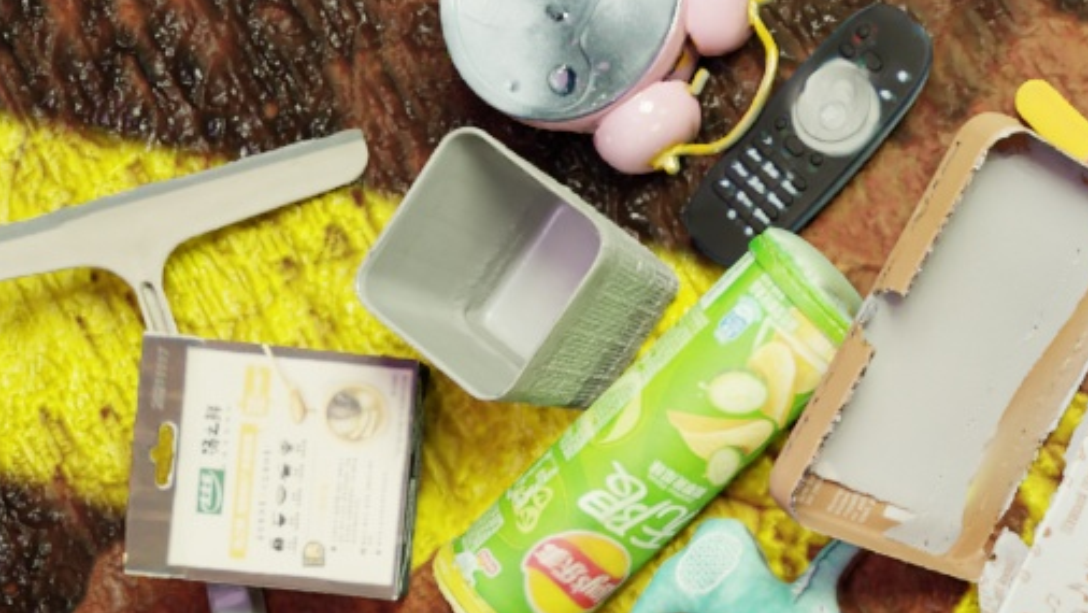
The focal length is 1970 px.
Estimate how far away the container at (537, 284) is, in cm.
87.1
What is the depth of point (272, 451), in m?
0.897
